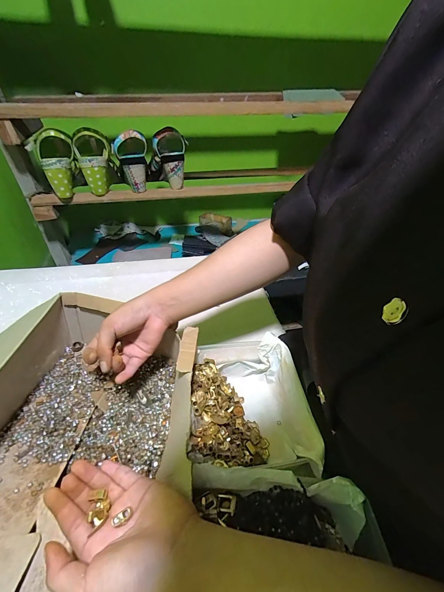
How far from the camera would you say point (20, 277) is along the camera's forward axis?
0.567 m

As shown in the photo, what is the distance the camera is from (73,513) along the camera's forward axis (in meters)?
0.230

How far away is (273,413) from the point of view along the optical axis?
40.1 centimetres

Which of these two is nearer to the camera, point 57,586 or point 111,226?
point 57,586

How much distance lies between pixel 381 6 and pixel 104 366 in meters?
1.222

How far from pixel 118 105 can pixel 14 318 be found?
48.5cm

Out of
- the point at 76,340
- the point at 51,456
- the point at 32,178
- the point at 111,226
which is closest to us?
the point at 51,456

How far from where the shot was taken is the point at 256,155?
39.21 inches

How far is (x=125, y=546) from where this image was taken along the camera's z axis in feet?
0.637

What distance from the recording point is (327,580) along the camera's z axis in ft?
0.581

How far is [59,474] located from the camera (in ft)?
0.988

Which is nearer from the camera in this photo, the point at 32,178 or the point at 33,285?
the point at 33,285

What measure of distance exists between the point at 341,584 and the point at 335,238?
8.85 inches

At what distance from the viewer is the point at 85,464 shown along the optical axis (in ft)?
0.805

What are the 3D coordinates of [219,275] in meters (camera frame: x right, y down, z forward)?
(-0.003, -0.026, 0.340)

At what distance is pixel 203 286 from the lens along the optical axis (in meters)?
0.343

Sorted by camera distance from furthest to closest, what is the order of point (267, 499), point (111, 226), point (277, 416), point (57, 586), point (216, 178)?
point (111, 226), point (216, 178), point (277, 416), point (267, 499), point (57, 586)

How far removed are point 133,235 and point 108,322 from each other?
75.6 centimetres

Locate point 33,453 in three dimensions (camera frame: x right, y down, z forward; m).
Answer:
(-0.219, 0.182, 0.313)

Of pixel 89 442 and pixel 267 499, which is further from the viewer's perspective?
pixel 89 442

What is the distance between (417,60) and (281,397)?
377 mm

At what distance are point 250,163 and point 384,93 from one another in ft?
2.996

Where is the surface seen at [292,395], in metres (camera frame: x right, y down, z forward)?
(0.093, 0.131, 0.360)
